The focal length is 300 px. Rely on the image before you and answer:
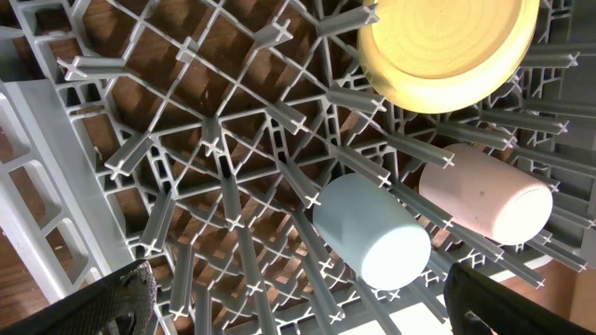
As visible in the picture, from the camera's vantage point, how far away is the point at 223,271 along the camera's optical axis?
27.9 centimetres

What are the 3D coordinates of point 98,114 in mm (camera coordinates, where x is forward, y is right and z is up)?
(222, -146, 38)

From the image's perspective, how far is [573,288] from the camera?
483mm

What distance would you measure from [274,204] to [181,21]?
0.556ft

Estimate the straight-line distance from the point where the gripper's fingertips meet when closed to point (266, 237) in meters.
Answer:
0.213

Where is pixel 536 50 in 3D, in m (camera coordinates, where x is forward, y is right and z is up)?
(0.243, 0.196, 0.094)

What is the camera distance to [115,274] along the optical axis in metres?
0.079

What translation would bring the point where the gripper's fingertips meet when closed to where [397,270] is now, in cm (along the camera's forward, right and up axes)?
(12.4, 7.4, -4.1)

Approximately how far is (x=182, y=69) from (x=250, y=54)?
57mm

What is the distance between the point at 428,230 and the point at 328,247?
127mm

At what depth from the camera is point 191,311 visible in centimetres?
30.2

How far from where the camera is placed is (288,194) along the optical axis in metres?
0.290

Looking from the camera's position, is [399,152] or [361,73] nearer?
[361,73]

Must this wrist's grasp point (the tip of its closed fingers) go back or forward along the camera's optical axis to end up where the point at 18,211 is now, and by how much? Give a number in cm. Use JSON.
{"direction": "forward", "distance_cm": 5.8}

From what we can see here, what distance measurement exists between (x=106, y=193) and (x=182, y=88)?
0.102 m

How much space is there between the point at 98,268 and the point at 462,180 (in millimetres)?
292

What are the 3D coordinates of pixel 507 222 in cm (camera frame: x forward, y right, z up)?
(23.9, 16.9, -4.5)

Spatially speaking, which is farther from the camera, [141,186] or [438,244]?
[438,244]

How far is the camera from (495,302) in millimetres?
70

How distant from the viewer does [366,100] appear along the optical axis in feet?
0.696

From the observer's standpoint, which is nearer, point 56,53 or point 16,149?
point 16,149

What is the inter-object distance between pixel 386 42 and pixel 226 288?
26.9cm

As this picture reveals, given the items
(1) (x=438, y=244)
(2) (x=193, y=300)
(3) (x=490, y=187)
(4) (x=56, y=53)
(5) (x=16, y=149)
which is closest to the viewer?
(5) (x=16, y=149)

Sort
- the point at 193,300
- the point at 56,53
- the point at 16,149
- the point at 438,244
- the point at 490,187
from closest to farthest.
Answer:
the point at 16,149 → the point at 56,53 → the point at 490,187 → the point at 193,300 → the point at 438,244

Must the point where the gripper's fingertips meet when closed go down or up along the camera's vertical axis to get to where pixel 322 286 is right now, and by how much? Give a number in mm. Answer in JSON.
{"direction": "down", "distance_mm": 73}

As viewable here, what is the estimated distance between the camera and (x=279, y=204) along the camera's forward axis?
28.8cm

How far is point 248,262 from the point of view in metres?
0.236
